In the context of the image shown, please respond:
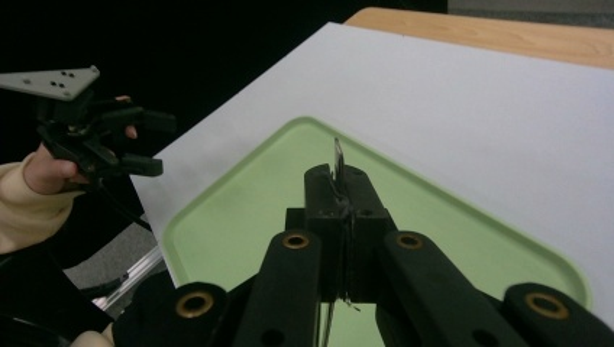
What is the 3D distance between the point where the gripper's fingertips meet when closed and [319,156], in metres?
0.300

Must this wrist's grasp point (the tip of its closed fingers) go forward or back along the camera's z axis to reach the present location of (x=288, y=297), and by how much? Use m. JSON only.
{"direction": "back", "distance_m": 0.057}

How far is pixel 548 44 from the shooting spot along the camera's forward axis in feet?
1.355

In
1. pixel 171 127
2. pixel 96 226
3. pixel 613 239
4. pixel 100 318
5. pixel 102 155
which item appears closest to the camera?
pixel 613 239

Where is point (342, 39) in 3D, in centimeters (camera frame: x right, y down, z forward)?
(6.7, -24.9, 58.4)

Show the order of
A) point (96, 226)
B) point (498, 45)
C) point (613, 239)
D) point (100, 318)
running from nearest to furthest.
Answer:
point (613, 239)
point (498, 45)
point (100, 318)
point (96, 226)

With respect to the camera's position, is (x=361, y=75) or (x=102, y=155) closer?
(x=102, y=155)

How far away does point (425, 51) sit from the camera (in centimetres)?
46.9

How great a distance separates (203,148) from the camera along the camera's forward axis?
20.89 inches

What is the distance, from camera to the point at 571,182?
27.3 centimetres

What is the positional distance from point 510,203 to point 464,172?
0.170ft

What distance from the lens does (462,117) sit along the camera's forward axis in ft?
1.193

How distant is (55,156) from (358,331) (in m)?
0.352

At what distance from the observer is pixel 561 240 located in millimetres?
249

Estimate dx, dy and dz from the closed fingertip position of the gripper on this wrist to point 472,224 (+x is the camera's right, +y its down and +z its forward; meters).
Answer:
(0.140, 0.040, 0.167)

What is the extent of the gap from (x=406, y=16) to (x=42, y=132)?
0.594 meters

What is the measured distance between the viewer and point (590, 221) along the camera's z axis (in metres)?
0.250

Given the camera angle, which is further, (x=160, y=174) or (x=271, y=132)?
(x=271, y=132)

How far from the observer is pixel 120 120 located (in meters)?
0.380

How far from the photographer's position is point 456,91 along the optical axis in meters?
0.393

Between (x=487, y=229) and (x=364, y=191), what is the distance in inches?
9.10

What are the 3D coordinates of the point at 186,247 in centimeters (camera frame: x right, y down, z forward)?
(-15.4, 9.6, 40.2)

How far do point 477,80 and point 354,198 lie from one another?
1.261 ft

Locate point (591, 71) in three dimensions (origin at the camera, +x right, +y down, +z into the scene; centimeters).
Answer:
(30.5, -10.9, 33.5)

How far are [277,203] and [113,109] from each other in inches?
9.10

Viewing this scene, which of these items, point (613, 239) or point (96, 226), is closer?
point (613, 239)

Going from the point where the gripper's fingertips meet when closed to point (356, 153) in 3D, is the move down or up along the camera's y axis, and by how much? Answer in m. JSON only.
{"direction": "up", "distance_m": 0.030}
